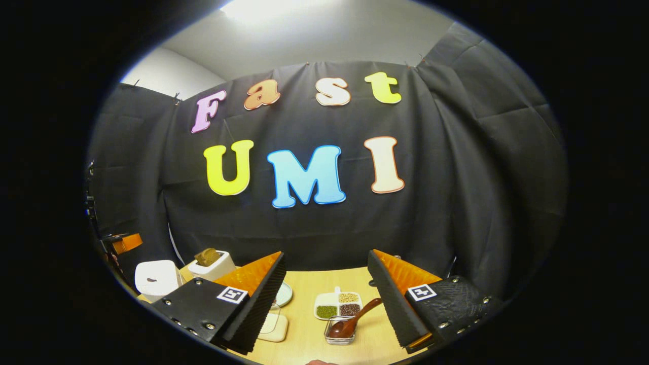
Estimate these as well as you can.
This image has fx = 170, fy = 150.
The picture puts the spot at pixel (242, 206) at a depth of 747 millimetres.
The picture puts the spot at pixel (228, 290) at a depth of 61 millimetres.
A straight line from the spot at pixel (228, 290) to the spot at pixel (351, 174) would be 729 millimetres long.
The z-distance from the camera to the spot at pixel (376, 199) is 748 millimetres.
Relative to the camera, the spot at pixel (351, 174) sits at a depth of 758 millimetres.
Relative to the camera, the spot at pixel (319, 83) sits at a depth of 794 millimetres.
